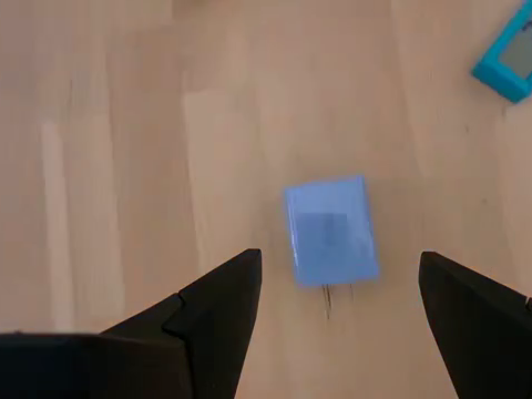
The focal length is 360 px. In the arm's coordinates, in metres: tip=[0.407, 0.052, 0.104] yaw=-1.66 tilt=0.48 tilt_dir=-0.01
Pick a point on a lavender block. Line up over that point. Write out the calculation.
Lavender block: pixel (329, 231)
Where the gripper would land: (332, 259)
Error right in the image ~ -0.001 m
Error up in the image ~ 0.014 m
Image right, in the arm's axes = (cos(yaw), sin(yaw)) = (cos(-1.66), sin(-1.66)) = (-0.089, -0.996)
Image up, in the arm's axes = (-sin(yaw), cos(yaw)) = (0.996, -0.089)
Move = error right * image right + error up * image up = -0.001 * (-0.089, -0.996) + 0.014 * (0.996, -0.089) = (0.014, 0.000) m
New position = tip + move = (0.407, 0.052) + (0.014, 0.000) = (0.421, 0.052) m
Distance to move = sqrt(0.014**2 + 0.000**2) = 0.014 m
Lined up to begin with (within 0.02 m)? 0.014 < 0.02, so yes
